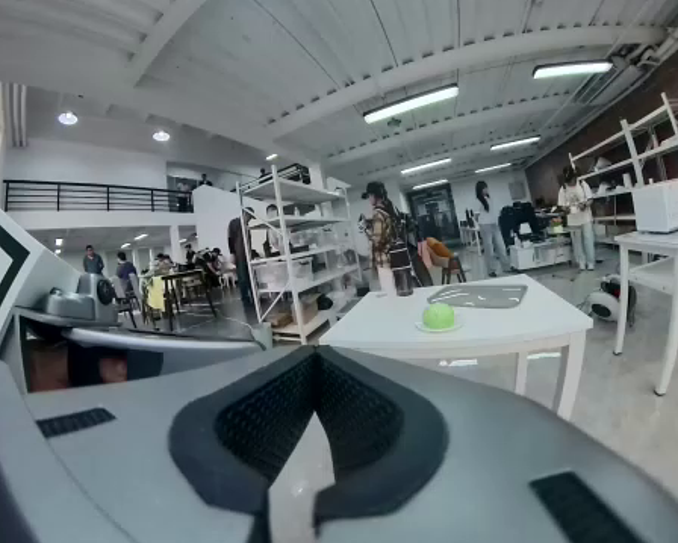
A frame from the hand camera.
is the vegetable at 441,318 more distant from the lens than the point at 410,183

No

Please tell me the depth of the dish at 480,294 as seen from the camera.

Approx. 88.5 cm

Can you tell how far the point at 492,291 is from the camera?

Approx. 87.4 cm

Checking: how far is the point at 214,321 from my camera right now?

Approx. 295.3 cm

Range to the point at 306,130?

Approx. 320.2 cm

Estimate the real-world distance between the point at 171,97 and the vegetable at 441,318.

Approx. 287.8 cm

